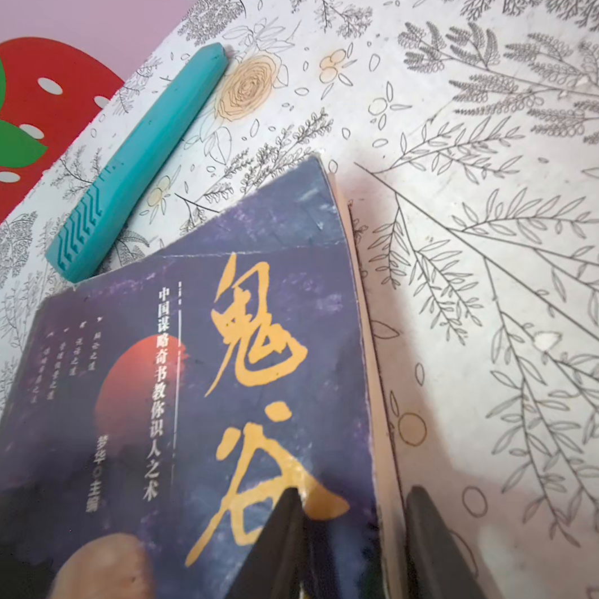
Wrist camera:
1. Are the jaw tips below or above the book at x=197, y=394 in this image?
Below.
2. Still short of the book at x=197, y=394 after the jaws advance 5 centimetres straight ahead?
No.
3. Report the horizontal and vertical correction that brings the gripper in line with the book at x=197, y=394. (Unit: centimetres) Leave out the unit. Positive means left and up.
+5, +1
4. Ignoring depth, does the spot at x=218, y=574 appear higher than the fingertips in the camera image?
No.
